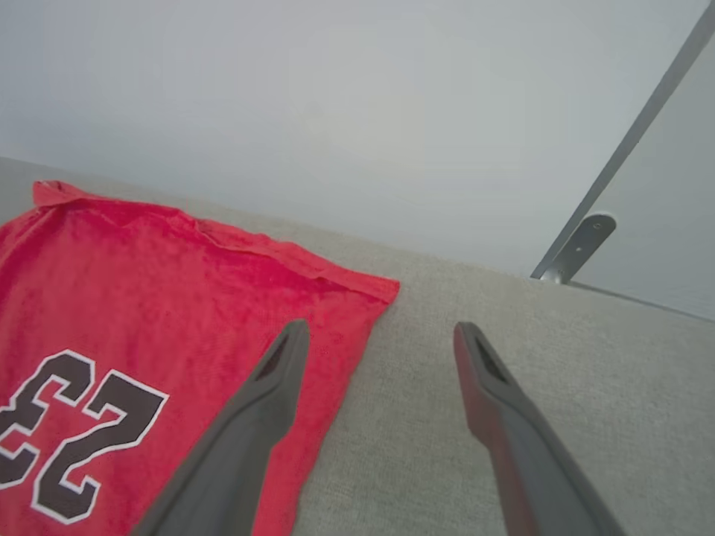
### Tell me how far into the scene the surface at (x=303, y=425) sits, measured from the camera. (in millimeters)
228 mm

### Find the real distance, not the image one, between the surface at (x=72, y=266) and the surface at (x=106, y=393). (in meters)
0.120 m

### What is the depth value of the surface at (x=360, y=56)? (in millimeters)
352 mm

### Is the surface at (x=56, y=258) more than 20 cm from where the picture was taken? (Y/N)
Y

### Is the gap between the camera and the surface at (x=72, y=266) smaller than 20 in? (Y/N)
Y

